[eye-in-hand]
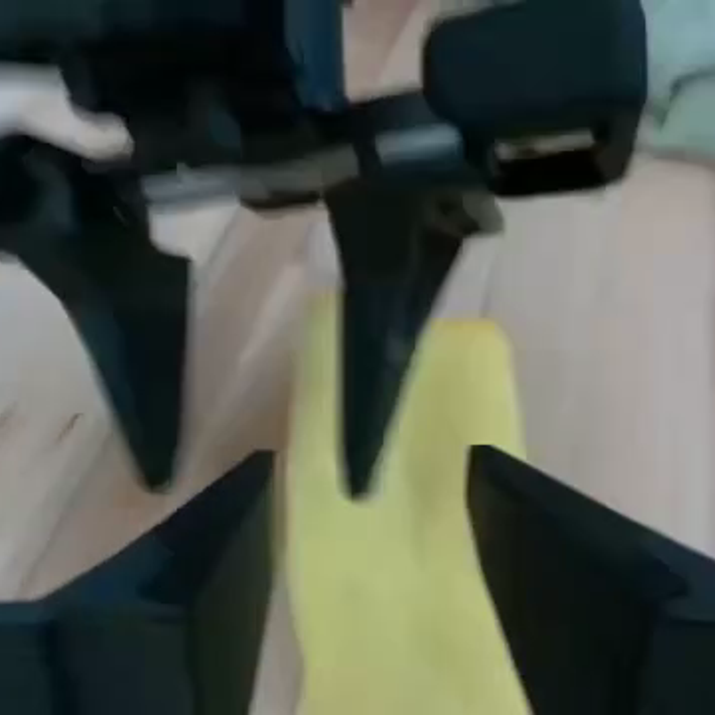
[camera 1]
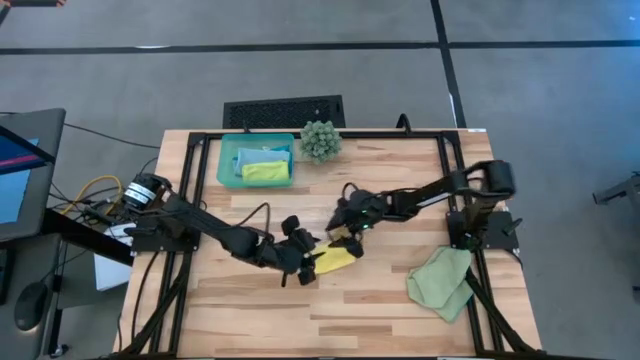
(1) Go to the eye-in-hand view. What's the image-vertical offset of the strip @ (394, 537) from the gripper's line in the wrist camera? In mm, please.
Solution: 74 mm down.
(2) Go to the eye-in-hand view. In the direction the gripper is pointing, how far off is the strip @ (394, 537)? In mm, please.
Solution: 88 mm.
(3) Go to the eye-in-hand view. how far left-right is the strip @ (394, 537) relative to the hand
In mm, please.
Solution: 18 mm right.
